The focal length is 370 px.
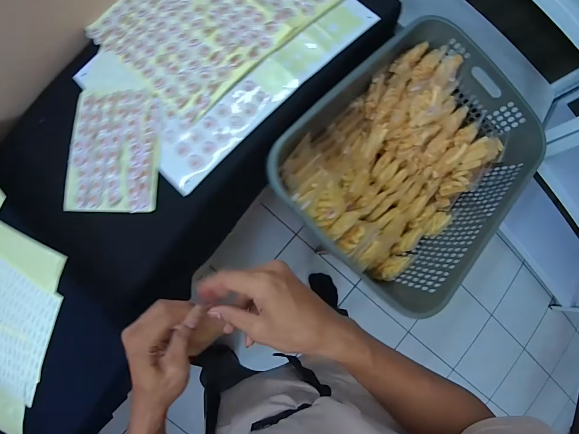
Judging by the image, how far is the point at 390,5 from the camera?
636mm

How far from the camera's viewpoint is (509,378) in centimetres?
142.4

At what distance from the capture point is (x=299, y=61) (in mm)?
595

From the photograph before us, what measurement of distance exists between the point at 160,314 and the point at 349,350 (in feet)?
0.583

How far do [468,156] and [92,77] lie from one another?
2.707 feet

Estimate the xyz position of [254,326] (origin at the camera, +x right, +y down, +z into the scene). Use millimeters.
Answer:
(-33, 98, 320)

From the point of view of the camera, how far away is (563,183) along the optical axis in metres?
0.956

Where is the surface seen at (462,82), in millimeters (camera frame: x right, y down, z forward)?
(428, -339, 800)

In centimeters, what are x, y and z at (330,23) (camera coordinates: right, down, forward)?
(7.0, -35.5, 60.6)

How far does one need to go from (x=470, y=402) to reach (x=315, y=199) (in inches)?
19.16

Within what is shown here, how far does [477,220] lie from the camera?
29.55 inches

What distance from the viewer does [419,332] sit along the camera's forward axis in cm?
141.1

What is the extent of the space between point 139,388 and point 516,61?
127.7cm

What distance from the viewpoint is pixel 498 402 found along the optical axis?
1.406 meters

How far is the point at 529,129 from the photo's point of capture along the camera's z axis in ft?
2.371

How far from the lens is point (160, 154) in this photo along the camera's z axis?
0.549 meters

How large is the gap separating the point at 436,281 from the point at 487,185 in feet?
0.998

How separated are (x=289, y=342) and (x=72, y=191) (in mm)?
451
